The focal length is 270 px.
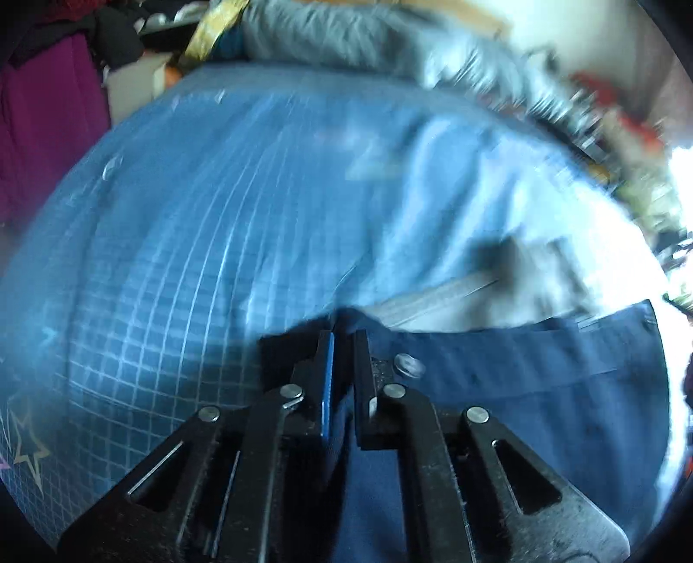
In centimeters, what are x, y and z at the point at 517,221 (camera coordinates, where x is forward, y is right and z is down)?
(28.0, 22.2, -7.2)

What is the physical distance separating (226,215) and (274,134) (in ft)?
0.57

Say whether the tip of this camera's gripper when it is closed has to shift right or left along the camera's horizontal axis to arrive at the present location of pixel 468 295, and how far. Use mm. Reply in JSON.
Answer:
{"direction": "right", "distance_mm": 98}

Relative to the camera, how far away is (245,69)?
0.61 m

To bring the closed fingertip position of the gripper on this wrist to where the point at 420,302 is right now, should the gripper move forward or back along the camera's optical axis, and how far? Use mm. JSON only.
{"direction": "forward", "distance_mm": 51}

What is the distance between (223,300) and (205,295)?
0.01 meters

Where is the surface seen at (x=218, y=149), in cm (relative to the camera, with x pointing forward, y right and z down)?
(27.0, -15.0, -15.5)

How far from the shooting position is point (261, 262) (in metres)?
0.18

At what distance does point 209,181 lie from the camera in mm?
231

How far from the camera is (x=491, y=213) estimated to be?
0.27 m

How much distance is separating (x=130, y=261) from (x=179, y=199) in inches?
3.08

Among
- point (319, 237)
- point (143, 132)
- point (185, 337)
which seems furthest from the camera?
point (143, 132)

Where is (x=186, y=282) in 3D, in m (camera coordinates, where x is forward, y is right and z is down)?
(0.163, -0.108, 0.003)

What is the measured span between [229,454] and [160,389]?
93 millimetres

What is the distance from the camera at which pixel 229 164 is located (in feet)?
0.83

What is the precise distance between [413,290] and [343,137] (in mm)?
249

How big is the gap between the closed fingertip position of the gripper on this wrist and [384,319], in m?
0.05

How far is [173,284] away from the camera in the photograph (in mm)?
159

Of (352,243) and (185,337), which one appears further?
(352,243)

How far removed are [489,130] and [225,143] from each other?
60.7 centimetres

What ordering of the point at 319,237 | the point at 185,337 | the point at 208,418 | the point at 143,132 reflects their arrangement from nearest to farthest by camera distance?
the point at 208,418 → the point at 185,337 → the point at 319,237 → the point at 143,132

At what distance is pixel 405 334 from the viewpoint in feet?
0.53

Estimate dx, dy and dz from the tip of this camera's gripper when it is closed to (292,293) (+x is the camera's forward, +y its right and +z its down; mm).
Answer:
(43, -33, -24)

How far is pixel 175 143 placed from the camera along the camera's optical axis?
0.27m

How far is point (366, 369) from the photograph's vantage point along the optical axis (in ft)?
0.31

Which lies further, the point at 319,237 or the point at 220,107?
the point at 220,107
